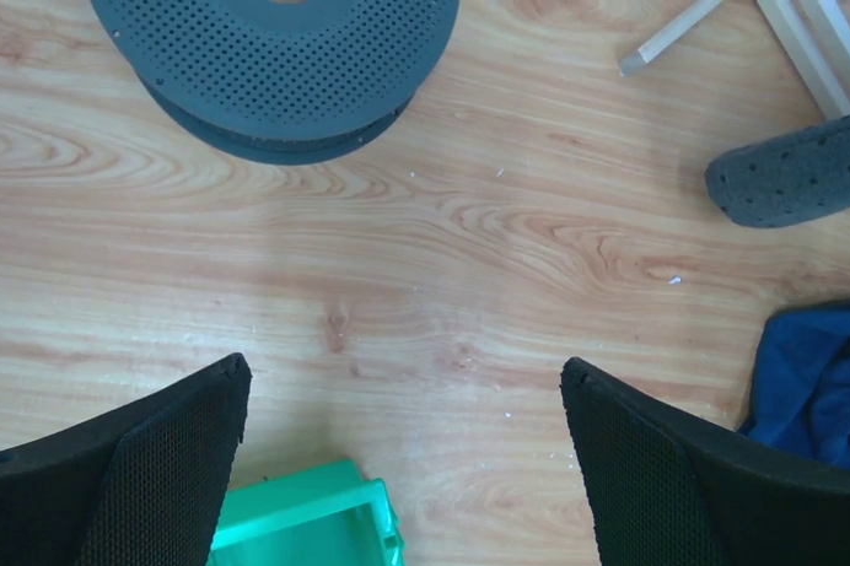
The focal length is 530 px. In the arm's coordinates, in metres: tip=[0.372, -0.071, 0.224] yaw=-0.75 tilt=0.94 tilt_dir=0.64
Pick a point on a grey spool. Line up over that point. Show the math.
Grey spool: pixel (285, 79)
Where the gripper would land: (334, 339)
Gap right in the picture ≈ -0.035 m
Gap up in the picture ≈ 0.141 m
Picture right, in the arm's axes = (cos(yaw), sin(yaw)) = (cos(-0.75), sin(-0.75)) = (0.732, -0.682)
Picture up, in the arm's axes = (-sin(yaw), cos(yaw)) = (0.682, 0.732)
Move = gap right · picture right + gap up · picture up = -0.035 · (0.732, -0.682) + 0.141 · (0.682, 0.732) = (0.071, 0.127) m
Target = tip + move = (0.372, -0.071) + (0.071, 0.127) = (0.443, 0.056) m
Length of the move = √(0.071² + 0.127²) = 0.145 m
Lined up already (within 0.02 m)? 0.145 ≥ 0.02, so no
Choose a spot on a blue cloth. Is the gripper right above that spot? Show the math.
Blue cloth: pixel (834, 368)
Where the gripper would land: (334, 339)
Gap right in the picture ≈ 0.398 m
Gap up in the picture ≈ -0.020 m
Picture right, in the arm's axes = (cos(yaw), sin(yaw)) = (cos(-0.75), sin(-0.75)) = (0.732, -0.682)
Picture up, in the arm's axes = (-sin(yaw), cos(yaw)) = (0.682, 0.732)
Move = gap right · picture right + gap up · picture up = 0.398 · (0.732, -0.682) + (-0.020) · (0.682, 0.732) = (0.278, -0.286) m
Target = tip + move = (0.372, -0.071) + (0.278, -0.286) = (0.650, -0.357) m
Length of the move = √(0.278² + (-0.286)²) = 0.399 m
Lined up (within 0.02 m)? 0.399 ≥ 0.02, so no
